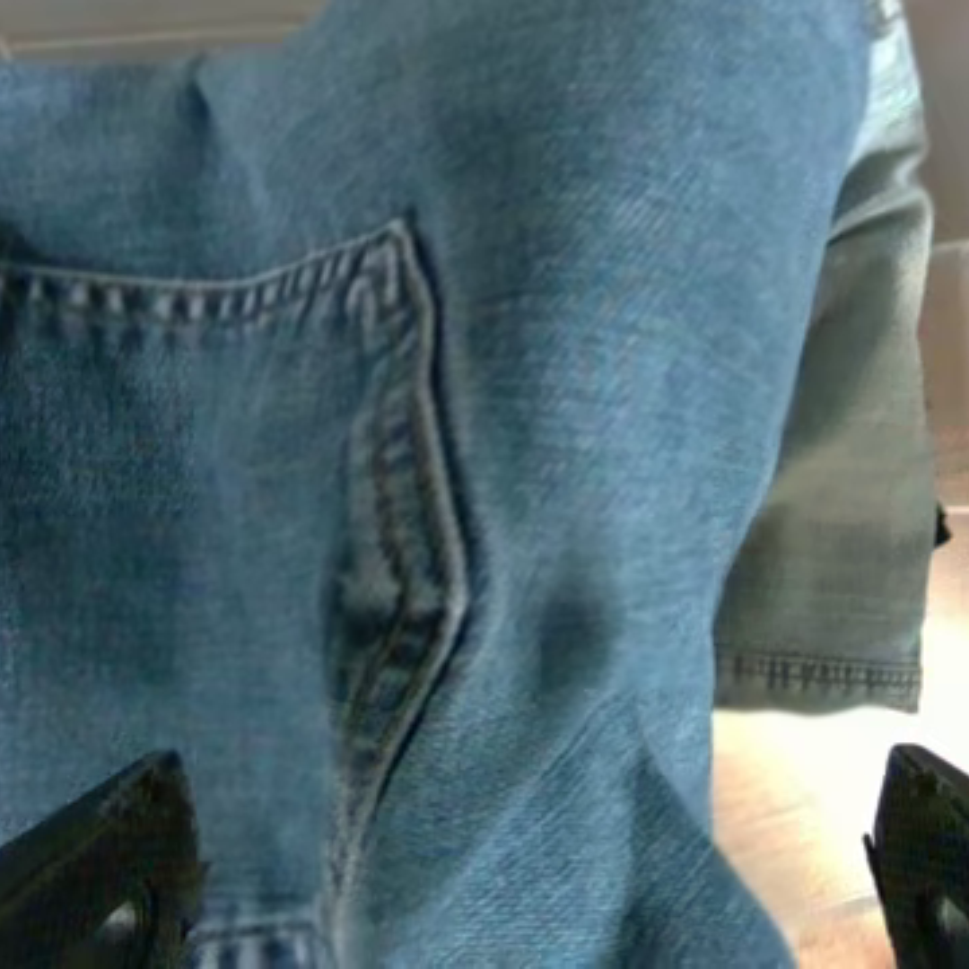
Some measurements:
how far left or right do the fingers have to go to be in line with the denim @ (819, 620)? 9.1 centimeters to the right.
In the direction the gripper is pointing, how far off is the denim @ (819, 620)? 16.8 centimeters.
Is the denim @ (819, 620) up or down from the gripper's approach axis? Down.
